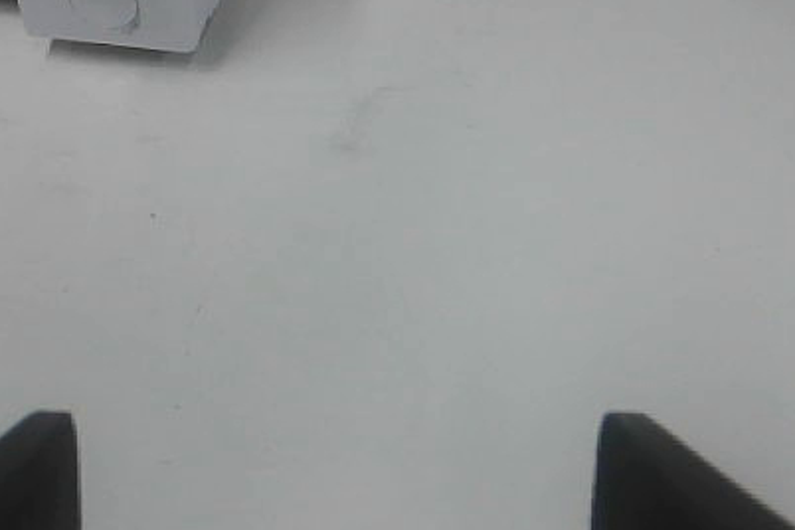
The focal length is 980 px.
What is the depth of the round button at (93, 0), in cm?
52.6
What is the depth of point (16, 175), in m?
0.48
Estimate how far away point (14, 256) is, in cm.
45.1
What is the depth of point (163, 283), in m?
0.44
